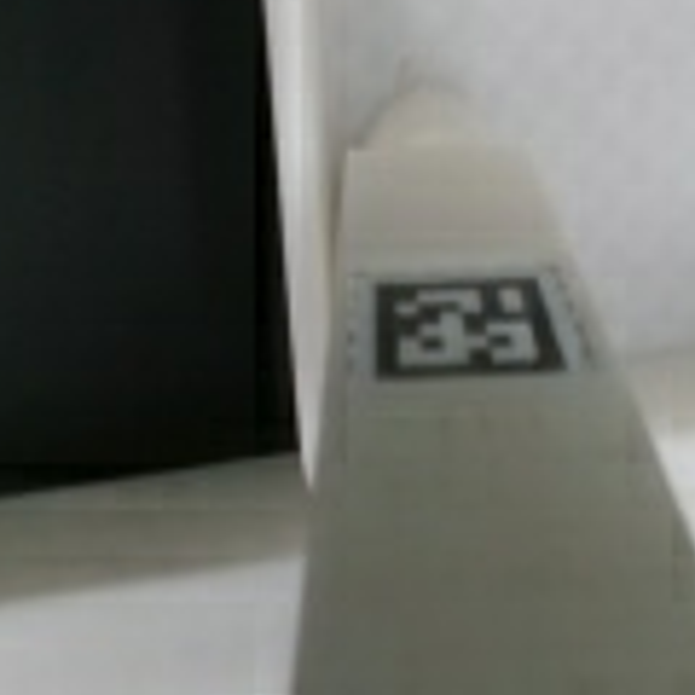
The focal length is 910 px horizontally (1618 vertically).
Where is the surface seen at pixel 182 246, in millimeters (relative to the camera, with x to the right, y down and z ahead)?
(-33, -11, 188)

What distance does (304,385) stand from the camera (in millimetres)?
163

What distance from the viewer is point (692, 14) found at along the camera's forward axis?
17.4 cm

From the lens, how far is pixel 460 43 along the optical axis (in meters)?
0.177

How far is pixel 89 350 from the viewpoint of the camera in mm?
193

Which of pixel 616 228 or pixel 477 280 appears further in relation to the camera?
pixel 616 228

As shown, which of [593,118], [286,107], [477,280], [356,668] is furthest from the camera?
[593,118]

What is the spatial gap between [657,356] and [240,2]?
0.092 metres

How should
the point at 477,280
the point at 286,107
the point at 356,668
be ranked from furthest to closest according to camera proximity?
the point at 286,107 → the point at 477,280 → the point at 356,668

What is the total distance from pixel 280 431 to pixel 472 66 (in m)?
0.058

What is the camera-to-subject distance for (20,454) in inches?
7.77

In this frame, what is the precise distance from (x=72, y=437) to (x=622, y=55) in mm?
120

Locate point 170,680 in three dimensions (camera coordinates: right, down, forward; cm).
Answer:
(-3.3, 3.5, 17.2)

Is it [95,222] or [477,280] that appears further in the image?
[95,222]

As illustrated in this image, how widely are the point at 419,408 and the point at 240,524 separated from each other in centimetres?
9.4

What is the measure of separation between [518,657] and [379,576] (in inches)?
0.49

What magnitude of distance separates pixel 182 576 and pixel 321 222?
0.046m

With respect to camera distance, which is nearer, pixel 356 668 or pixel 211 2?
pixel 356 668

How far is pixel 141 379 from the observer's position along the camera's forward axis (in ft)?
0.634

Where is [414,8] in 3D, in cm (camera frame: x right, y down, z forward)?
(1.3, -3.6, 17.6)

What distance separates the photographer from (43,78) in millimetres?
183

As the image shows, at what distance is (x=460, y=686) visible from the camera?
0.060 m

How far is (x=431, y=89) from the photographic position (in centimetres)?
17.7
